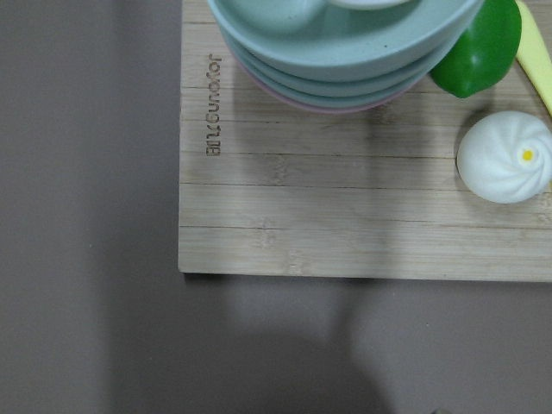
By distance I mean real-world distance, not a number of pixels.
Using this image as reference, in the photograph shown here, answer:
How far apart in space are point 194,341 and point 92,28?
24.7 cm

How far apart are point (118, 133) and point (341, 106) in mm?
177

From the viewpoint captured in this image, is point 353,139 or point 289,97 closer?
point 289,97

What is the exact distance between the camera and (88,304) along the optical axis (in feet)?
0.999

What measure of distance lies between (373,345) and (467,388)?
0.079 m

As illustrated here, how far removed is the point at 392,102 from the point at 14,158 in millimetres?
283

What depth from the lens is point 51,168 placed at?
0.990 ft

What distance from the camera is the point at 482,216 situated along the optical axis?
0.282 m

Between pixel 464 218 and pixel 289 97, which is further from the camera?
pixel 464 218

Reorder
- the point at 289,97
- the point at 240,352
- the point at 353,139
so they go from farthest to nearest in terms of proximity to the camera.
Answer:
the point at 240,352, the point at 353,139, the point at 289,97

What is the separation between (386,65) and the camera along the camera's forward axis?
16.5 centimetres

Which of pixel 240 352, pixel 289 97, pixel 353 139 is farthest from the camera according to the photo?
pixel 240 352

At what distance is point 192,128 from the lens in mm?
284

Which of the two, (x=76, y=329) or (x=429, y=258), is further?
(x=76, y=329)

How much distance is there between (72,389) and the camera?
307mm

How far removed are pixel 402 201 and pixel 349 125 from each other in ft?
0.215

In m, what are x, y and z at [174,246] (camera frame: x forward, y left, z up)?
(0.302, 0.077, -0.031)

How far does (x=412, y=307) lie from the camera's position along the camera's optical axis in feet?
0.985

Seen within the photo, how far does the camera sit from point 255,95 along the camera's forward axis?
282 millimetres

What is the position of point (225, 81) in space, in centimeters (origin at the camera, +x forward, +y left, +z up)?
(28.2, 3.6, 8.8)

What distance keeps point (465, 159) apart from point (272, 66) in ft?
0.504

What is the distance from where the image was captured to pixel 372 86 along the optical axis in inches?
7.28

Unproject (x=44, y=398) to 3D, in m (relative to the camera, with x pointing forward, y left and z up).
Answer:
(0.307, 0.180, -0.150)
